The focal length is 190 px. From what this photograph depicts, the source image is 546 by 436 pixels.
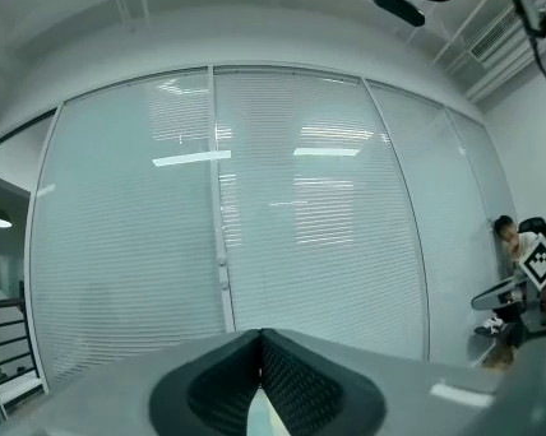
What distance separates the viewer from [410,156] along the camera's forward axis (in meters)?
1.13

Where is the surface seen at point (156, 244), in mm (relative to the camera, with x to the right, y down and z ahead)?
(-499, 104, 733)

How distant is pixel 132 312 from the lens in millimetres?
635

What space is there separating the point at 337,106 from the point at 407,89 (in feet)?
2.96

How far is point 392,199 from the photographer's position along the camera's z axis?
3.312 feet

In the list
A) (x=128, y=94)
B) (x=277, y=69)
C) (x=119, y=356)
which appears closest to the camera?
(x=119, y=356)

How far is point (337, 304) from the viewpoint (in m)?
0.82

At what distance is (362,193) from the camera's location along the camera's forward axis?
0.98m

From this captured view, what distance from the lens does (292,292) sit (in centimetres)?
79.8

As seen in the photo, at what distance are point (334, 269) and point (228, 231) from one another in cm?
51.7

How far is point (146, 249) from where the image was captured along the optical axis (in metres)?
0.72

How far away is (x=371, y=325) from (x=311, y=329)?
12.93 inches

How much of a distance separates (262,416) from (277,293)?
0.47 metres

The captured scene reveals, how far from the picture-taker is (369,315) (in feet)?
2.71

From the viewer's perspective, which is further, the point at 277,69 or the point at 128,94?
the point at 277,69

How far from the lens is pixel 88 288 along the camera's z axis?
611 millimetres

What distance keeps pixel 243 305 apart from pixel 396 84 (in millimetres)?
1993

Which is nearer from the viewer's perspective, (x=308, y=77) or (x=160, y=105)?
(x=160, y=105)

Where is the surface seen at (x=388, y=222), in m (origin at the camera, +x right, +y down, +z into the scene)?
(0.629, 0.014, 0.969)

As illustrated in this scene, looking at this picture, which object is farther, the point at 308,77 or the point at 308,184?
the point at 308,77

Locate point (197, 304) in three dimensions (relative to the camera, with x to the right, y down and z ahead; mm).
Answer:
(-314, 354, 706)

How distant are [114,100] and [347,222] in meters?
1.52

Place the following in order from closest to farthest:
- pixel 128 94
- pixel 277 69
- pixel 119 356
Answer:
pixel 119 356
pixel 128 94
pixel 277 69
